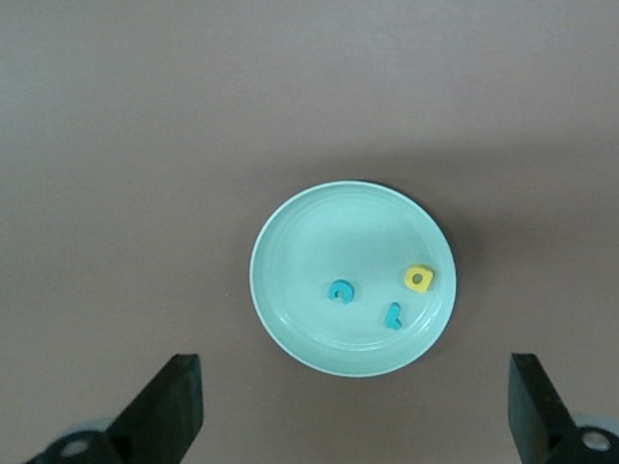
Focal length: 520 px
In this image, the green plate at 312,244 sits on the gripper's left.
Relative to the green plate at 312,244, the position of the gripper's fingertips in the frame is lower.
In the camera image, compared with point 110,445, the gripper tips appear higher.
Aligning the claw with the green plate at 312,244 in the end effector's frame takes 2.6 inches to the left and 1.7 inches down.
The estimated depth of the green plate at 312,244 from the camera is 20.3 inches.
